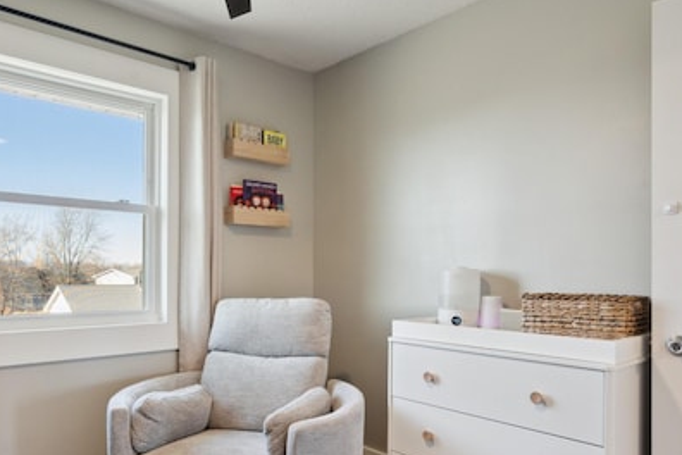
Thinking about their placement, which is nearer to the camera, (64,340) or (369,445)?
(64,340)

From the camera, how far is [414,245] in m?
2.84

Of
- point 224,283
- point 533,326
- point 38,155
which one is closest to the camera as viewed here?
point 533,326

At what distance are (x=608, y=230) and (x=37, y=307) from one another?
8.38 ft

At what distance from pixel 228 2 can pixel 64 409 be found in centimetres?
190

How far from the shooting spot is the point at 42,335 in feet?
6.97

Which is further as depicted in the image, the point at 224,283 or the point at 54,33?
the point at 224,283

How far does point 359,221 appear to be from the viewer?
3138 mm

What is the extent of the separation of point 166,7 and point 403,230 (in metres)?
1.70

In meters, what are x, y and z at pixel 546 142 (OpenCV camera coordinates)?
(0.89, -0.36, 2.40)

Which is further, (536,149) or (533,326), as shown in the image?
(536,149)

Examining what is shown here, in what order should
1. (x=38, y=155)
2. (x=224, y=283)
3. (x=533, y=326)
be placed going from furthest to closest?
1. (x=224, y=283)
2. (x=38, y=155)
3. (x=533, y=326)

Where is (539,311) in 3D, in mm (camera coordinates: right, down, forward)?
(737, 324, 1967)

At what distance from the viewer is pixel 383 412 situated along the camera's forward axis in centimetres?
290

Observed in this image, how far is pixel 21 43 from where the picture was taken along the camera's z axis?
2.20m

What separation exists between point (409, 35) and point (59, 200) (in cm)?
207

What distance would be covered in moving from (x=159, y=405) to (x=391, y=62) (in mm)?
2244

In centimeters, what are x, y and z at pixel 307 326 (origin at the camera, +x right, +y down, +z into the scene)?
(-17, 49, 244)

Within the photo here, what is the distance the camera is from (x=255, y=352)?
8.04 feet

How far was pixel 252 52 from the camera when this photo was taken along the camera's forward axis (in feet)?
10.3

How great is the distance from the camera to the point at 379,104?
3082 mm

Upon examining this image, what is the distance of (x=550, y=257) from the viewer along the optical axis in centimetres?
233

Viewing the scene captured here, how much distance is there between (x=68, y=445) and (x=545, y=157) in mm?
2571
